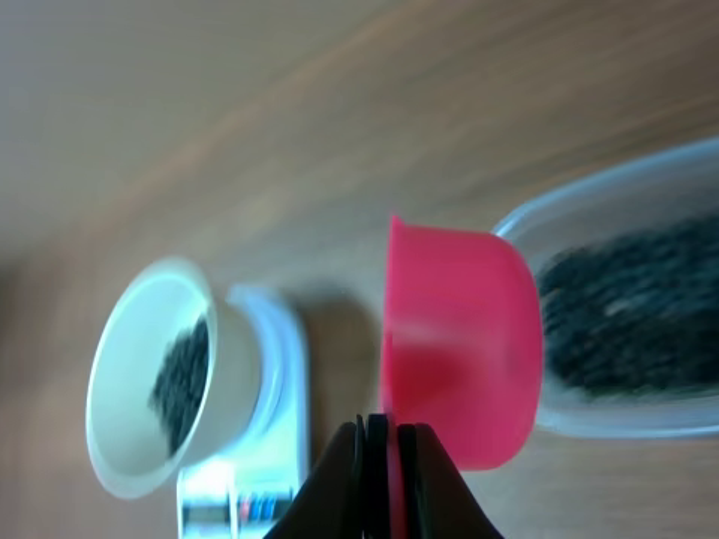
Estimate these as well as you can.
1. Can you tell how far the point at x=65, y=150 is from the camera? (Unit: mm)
The camera is 684 mm from the point at x=65, y=150.
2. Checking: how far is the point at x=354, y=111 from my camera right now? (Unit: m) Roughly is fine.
About 0.46 m from the camera.
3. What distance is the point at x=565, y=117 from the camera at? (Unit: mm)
That's 325 mm.
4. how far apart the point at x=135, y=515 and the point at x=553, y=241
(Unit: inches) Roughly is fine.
It's about 19 in.
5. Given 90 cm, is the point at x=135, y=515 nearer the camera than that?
Yep
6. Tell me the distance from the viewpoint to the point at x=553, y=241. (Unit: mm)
I'd estimate 264 mm.
